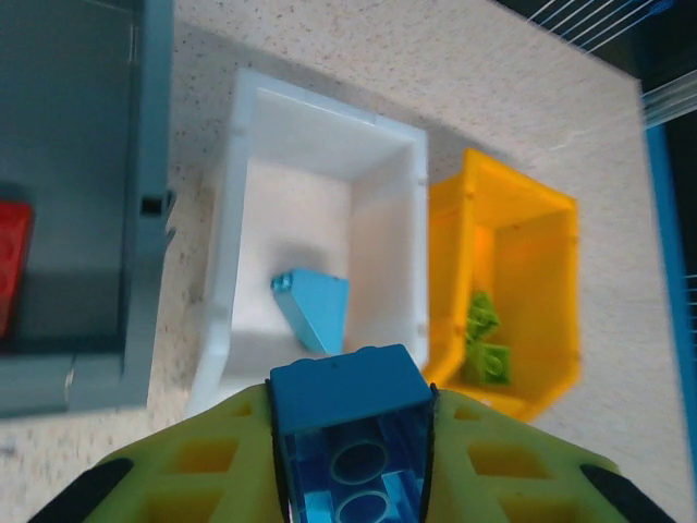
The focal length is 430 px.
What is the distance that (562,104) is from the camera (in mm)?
490

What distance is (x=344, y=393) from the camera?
0.086 meters

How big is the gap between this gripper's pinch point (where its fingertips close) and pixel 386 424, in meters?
0.008

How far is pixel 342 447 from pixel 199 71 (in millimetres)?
277

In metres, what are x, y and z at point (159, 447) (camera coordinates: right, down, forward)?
(-0.030, 0.029, 0.066)

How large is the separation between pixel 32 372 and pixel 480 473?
17.6 cm

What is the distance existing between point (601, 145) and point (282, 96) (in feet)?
1.507

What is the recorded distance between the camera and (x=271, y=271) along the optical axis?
0.282 metres

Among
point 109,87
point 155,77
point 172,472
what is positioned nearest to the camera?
point 172,472

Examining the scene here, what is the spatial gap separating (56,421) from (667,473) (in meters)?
0.579

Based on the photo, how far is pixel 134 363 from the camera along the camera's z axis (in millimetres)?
173

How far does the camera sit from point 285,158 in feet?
0.939

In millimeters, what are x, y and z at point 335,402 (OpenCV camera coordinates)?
(-2, 28, 84)

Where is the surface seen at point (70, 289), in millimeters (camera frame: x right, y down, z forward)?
(-148, 15, 223)

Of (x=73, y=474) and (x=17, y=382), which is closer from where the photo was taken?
(x=17, y=382)

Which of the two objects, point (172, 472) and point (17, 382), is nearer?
point (172, 472)

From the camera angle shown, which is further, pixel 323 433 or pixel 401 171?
pixel 401 171

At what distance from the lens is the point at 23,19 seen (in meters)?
0.235

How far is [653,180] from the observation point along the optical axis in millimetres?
608

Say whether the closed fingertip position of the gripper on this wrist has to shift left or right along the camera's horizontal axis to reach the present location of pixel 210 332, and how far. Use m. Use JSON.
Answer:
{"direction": "left", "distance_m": 0.061}

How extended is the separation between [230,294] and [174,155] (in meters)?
0.124

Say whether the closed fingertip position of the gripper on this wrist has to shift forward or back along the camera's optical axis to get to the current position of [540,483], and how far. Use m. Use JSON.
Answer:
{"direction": "back", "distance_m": 0.037}

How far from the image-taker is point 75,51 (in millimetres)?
245

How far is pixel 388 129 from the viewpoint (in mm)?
252

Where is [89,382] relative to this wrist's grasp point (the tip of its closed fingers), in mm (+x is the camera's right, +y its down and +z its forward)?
(-108, 16, 80)

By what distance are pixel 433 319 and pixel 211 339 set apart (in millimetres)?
145

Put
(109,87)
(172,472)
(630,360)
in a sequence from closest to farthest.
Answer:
(172,472) → (109,87) → (630,360)
